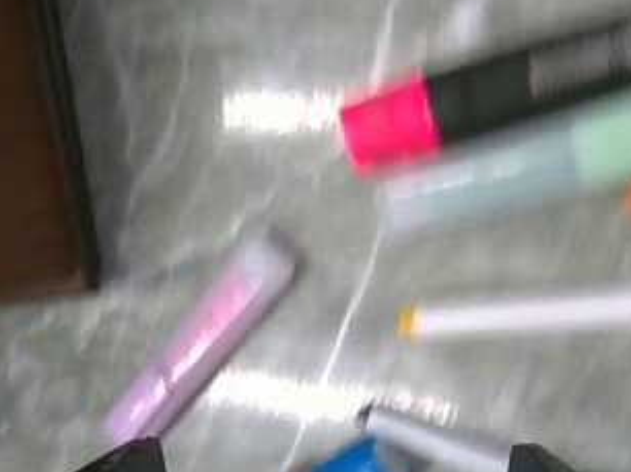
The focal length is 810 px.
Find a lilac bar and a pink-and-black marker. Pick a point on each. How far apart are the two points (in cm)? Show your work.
Lilac bar: at (236, 301), depth ≈ 31.9 cm
Pink-and-black marker: at (415, 116), depth ≈ 27.4 cm
Difference in the image plane ≈ 9.0 cm
Depth difference = 31.9 − 27.4 = 4.5 cm
Total distance = √(difference in the image plane² + depth difference²) = √(9.0² + 4.5²) = 10.1 cm
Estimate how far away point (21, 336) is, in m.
0.38
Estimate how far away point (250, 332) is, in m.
0.34
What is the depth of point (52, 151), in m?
0.33
